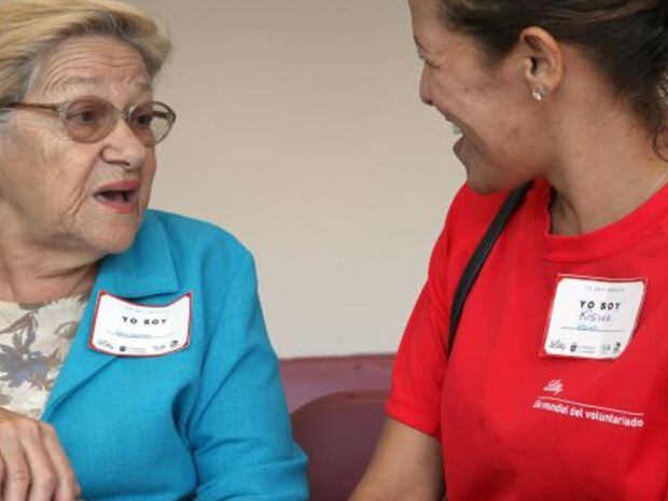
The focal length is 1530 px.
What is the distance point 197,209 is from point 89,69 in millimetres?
3671

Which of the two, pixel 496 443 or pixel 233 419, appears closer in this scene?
pixel 496 443

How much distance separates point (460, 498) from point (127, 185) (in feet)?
2.64

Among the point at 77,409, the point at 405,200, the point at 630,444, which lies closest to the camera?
the point at 630,444

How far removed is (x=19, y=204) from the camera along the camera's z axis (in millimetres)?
2670

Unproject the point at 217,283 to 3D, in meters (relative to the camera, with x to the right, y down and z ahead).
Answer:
(-0.21, 0.06, 2.68)

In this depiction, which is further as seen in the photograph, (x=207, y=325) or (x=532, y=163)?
(x=207, y=325)

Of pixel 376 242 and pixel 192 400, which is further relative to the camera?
pixel 376 242

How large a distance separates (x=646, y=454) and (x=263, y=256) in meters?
4.31

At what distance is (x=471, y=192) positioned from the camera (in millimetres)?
2366

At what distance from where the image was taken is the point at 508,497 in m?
2.16

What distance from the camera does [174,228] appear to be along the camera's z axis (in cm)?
278

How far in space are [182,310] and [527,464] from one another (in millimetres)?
753

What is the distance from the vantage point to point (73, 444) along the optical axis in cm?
250

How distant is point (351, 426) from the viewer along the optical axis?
292 centimetres

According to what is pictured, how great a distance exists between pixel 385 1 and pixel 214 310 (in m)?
3.68

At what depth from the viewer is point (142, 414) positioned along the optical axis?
2506 mm

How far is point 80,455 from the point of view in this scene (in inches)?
98.4

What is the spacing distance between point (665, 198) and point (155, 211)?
1103 mm

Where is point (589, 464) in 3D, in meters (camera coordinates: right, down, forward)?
(0.34, 0.28, 2.04)

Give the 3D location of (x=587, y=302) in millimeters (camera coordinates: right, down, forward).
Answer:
(343, 70, 2093)

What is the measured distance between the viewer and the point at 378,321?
244 inches

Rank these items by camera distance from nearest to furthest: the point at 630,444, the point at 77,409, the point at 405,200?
the point at 630,444 < the point at 77,409 < the point at 405,200
